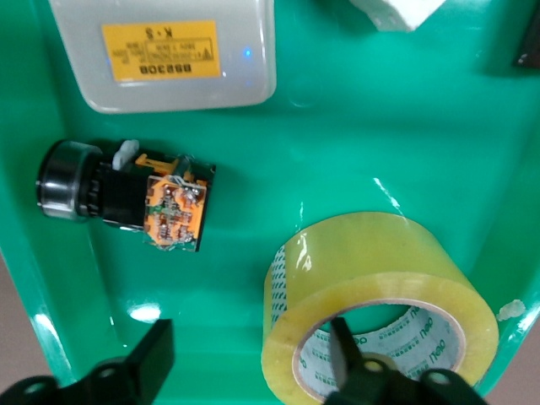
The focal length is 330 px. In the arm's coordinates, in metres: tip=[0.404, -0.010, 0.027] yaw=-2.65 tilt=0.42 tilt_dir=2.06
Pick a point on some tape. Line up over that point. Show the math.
Tape: pixel (371, 278)
Spot straight below the gripper: (254, 283)
Error right in the picture: about 0.051 m
Error up in the picture: about 0.043 m
Picture right, in the arm's axes = (cos(yaw), sin(yaw)) = (cos(-2.65), sin(-2.65)) = (-0.882, -0.472)
Picture up, in the arm's axes = (-sin(yaw), cos(yaw)) = (0.472, -0.882)
Move = error right * picture right + error up * picture up = 0.051 * (-0.882, -0.472) + 0.043 * (0.472, -0.882) = (-0.025, -0.062) m
Target = tip + move = (0.404, -0.010) + (-0.025, -0.062) = (0.379, -0.072) m
Distance to move = sqrt((-0.025)^2 + (-0.062)^2) = 0.067 m
Already lined up (within 0.02 m)? 0.067 >= 0.02, so no
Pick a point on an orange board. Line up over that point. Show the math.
Orange board: pixel (175, 209)
Spot straight below the gripper: (254, 283)
Error right in the picture: about -0.029 m
Error up in the picture: about 0.067 m
Picture right, in the arm's axes = (cos(yaw), sin(yaw)) = (cos(-2.65), sin(-2.65)) = (-0.882, -0.472)
Picture up, in the arm's axes = (-sin(yaw), cos(yaw)) = (0.472, -0.882)
Move = error right * picture right + error up * picture up = -0.029 * (-0.882, -0.472) + 0.067 * (0.472, -0.882) = (0.057, -0.045) m
Target = tip + move = (0.404, -0.010) + (0.057, -0.045) = (0.461, -0.055) m
Distance to move = sqrt(0.057^2 + (-0.045)^2) = 0.073 m
Already lined up (within 0.02 m)? 0.073 >= 0.02, so no
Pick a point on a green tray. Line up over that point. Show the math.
Green tray: pixel (337, 127)
Spot straight below the gripper: (254, 283)
Error right in the picture: about 0.042 m
Error up in the picture: about 0.092 m
Picture right, in the arm's axes = (cos(yaw), sin(yaw)) = (cos(-2.65), sin(-2.65)) = (-0.882, -0.472)
Picture up, in the arm's axes = (-sin(yaw), cos(yaw)) = (0.472, -0.882)
Move = error right * picture right + error up * picture up = 0.042 * (-0.882, -0.472) + 0.092 * (0.472, -0.882) = (0.006, -0.101) m
Target = tip + move = (0.404, -0.010) + (0.006, -0.101) = (0.410, -0.111) m
Distance to move = sqrt(0.006^2 + (-0.101)^2) = 0.101 m
Already lined up (within 0.02 m)? 0.101 >= 0.02, so no
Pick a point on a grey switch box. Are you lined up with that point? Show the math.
Grey switch box: pixel (168, 50)
Spot straight below the gripper: (254, 283)
Error right in the picture: about -0.015 m
Error up in the picture: about 0.128 m
Picture right, in the arm's axes = (cos(yaw), sin(yaw)) = (cos(-2.65), sin(-2.65)) = (-0.882, -0.472)
Picture up, in the arm's axes = (-sin(yaw), cos(yaw)) = (0.472, -0.882)
Move = error right * picture right + error up * picture up = -0.015 * (-0.882, -0.472) + 0.128 * (0.472, -0.882) = (0.074, -0.106) m
Target = tip + move = (0.404, -0.010) + (0.074, -0.106) = (0.478, -0.116) m
Distance to move = sqrt(0.074^2 + (-0.106)^2) = 0.129 m
Lined up (within 0.02 m)? 0.129 >= 0.02, so no
